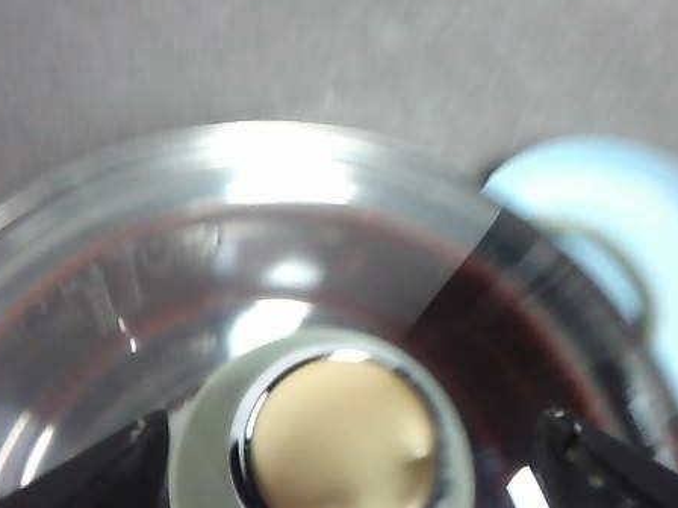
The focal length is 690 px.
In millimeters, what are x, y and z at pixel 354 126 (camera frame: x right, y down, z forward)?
(10, -79, 428)

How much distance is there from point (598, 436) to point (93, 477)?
0.08m

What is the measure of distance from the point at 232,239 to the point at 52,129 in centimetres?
19.6

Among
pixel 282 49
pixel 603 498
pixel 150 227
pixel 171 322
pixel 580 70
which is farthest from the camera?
pixel 580 70

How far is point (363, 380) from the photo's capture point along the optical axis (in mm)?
146

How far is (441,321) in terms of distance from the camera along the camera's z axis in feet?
0.84

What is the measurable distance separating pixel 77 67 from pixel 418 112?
0.20 metres

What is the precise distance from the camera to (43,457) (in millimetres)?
239

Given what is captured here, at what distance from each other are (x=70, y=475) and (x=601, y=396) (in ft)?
0.59

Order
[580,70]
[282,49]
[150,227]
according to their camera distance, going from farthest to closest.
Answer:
[580,70]
[282,49]
[150,227]

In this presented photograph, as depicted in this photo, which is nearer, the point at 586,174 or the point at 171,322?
the point at 171,322

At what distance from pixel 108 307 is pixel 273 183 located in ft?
0.24

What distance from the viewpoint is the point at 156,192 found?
22.8 cm

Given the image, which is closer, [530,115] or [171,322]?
[171,322]

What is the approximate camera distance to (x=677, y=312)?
39.6 centimetres

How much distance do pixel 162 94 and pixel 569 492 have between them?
1.176 ft

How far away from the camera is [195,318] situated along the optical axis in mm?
273

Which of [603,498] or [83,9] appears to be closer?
[603,498]

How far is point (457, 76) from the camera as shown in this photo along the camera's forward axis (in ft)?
1.52

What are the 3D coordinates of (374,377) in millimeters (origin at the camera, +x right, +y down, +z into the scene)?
(8, 27, 147)

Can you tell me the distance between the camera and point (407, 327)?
26.5 cm

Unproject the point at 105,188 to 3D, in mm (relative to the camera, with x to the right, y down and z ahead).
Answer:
(-74, -21, 222)

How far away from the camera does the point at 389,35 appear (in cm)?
47.1
